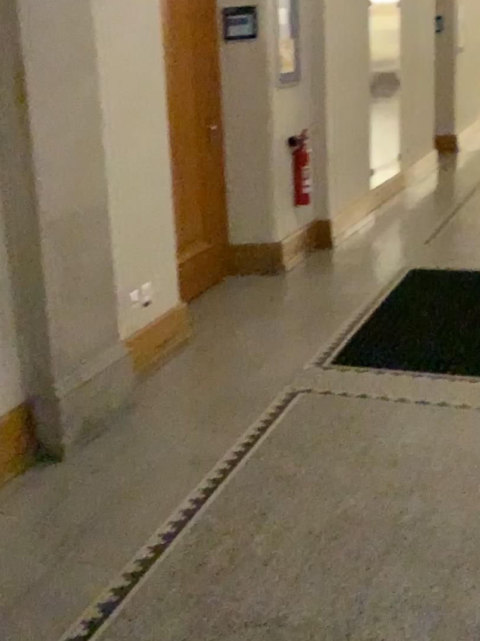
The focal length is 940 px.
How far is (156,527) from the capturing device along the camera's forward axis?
303cm

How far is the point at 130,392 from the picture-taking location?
4256 mm

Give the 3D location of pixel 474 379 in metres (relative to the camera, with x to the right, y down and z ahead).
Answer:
(1.04, 0.26, 4.30)

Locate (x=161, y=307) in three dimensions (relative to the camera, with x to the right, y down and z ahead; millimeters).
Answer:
(-386, -62, 4635)

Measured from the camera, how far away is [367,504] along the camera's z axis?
124 inches

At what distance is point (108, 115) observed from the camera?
160 inches

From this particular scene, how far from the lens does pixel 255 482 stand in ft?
11.0

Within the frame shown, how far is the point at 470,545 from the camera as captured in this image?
114 inches

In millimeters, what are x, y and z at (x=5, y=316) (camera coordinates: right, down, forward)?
(-860, -12, 3422)

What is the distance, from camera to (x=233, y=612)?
2.57 m

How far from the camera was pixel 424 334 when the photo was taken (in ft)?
16.3

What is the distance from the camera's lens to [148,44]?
4.29 m
